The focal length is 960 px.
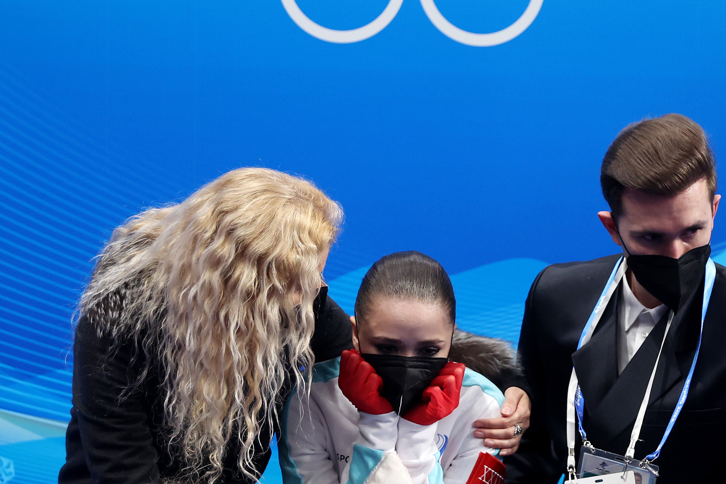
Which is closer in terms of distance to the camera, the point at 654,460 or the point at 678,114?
the point at 654,460

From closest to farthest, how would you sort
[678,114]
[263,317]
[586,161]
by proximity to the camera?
[263,317] < [678,114] < [586,161]

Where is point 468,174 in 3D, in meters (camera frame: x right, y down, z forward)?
(0.44, -0.28, 3.93)

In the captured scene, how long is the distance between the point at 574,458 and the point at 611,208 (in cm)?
64

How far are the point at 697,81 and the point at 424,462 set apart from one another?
7.61 ft

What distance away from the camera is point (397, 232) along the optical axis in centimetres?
396

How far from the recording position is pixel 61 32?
397 cm

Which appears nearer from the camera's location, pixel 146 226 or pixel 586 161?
pixel 146 226

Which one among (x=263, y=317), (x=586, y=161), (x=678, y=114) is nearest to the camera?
(x=263, y=317)

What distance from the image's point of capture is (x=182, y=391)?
219cm

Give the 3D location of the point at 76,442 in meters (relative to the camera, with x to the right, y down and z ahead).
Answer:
(-0.71, 0.50, 2.43)

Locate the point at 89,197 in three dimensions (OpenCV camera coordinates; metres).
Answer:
(-1.09, -0.18, 3.97)

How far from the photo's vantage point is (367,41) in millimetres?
3925

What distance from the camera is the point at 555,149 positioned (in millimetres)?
3892

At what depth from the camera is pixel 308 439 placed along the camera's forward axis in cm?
234

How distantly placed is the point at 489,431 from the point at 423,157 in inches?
70.7

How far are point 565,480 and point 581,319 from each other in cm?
43

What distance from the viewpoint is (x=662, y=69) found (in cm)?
387

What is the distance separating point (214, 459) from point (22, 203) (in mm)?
2149

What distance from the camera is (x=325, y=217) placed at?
2.29 m

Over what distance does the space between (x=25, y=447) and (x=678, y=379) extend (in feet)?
8.94

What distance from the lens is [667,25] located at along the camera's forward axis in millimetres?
3857

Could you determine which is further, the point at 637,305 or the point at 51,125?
the point at 51,125
